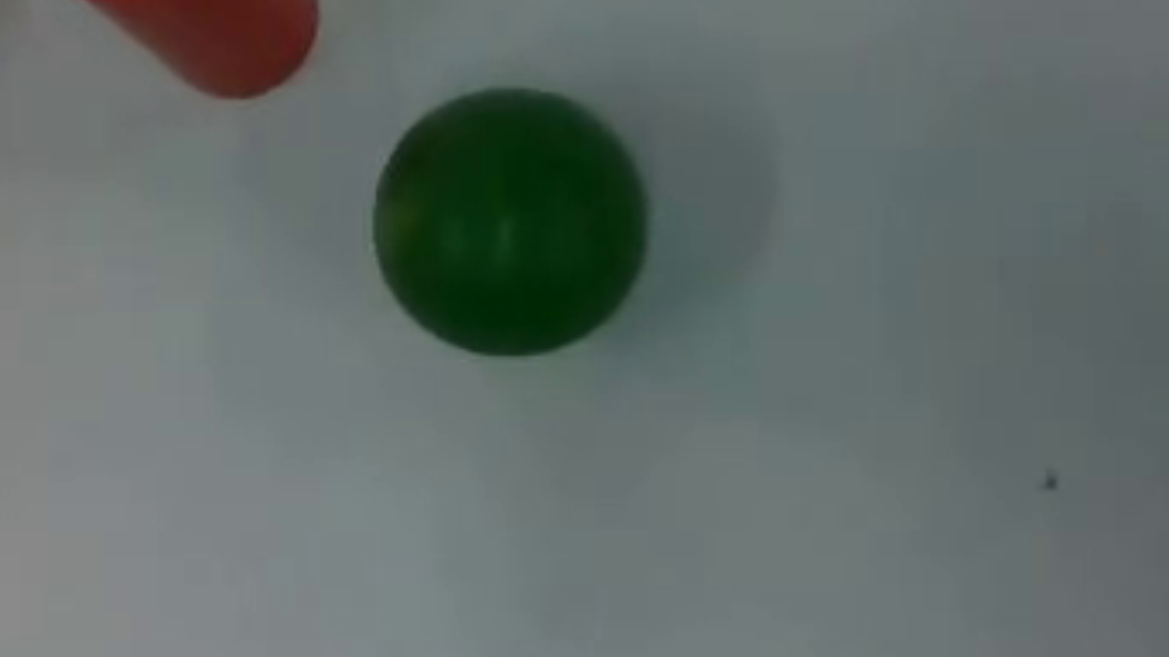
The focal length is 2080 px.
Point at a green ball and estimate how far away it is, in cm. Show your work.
Position in the image: (514, 196)
Edge pixels: (374, 222), (644, 222)
Size in pixels = 644 − 374 = 270 px
Physical size ≈ 4.3 cm
Distance from the camera = focal length × physical size / size in pixels = 2080 × 4.3 / 270 = 33.1 cm
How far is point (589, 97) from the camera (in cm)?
36.2
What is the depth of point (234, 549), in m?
0.354
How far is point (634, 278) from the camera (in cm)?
33.9
